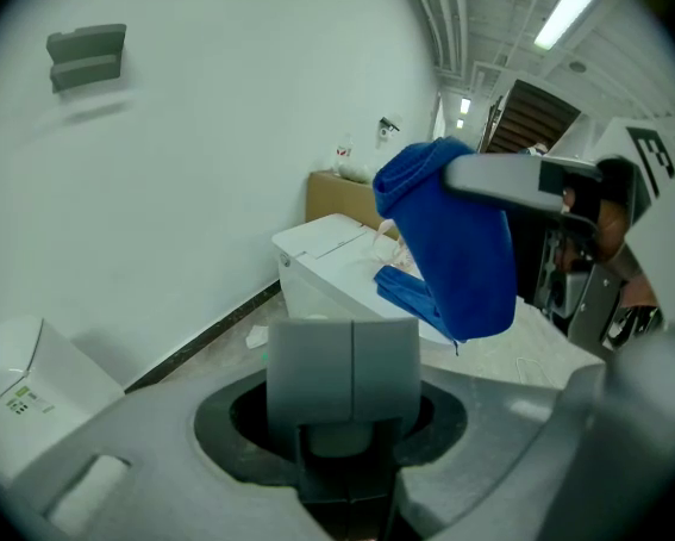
<question>What depth does the camera see the blue cloth located at (462, 257) at? [mm] Leave out the unit. If something is missing from the image, reply "can't see it".</question>
<answer>114</answer>
<question>Using depth, how far is the spot at (393, 350) from the spot at (332, 300)? [mm] Leave out the unit.</question>
<answer>434</answer>
<question>Does this frame include the white wall? (Y/N)</question>
<answer>Y</answer>
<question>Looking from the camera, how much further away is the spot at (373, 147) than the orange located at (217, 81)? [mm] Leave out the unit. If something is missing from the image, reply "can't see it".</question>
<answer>can't see it</answer>
